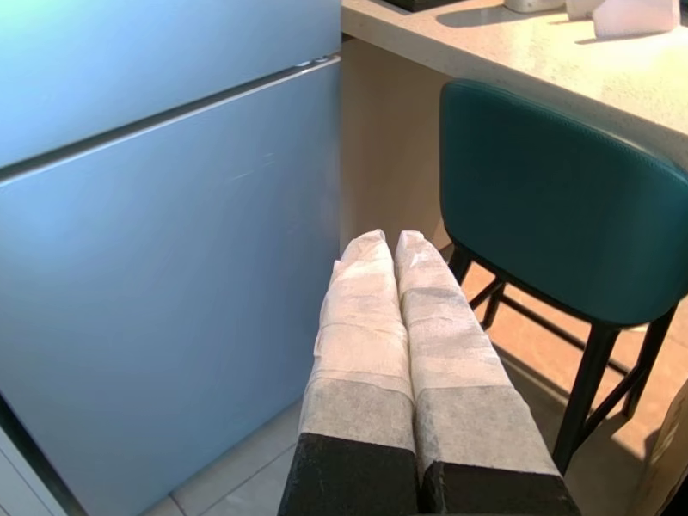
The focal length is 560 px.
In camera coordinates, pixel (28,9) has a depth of 20.9in.
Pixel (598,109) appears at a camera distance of 25.9in.
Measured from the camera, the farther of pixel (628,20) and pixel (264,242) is pixel (264,242).
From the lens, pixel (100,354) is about 31.1in away.
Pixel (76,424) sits 33.4in from the camera.
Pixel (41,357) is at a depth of 29.2in.
